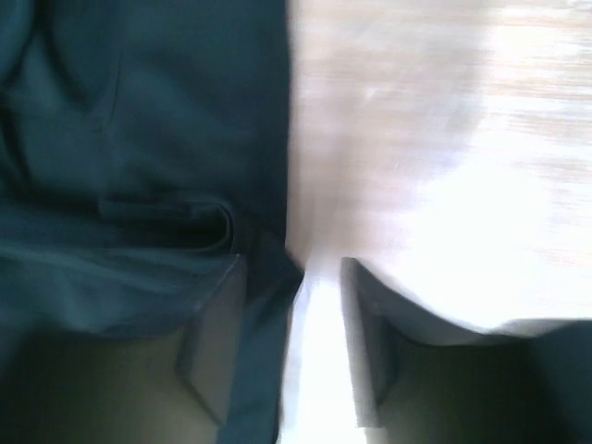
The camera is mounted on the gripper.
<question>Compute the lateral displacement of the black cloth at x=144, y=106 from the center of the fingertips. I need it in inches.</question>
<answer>3.0in left, roughly.</answer>
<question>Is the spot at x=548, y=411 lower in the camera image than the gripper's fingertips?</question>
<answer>Yes.</answer>
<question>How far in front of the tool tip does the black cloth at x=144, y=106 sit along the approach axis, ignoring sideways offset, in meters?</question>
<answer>Roughly 0.079m ahead of the tips.</answer>
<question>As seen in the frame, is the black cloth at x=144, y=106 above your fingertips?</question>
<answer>Yes.</answer>
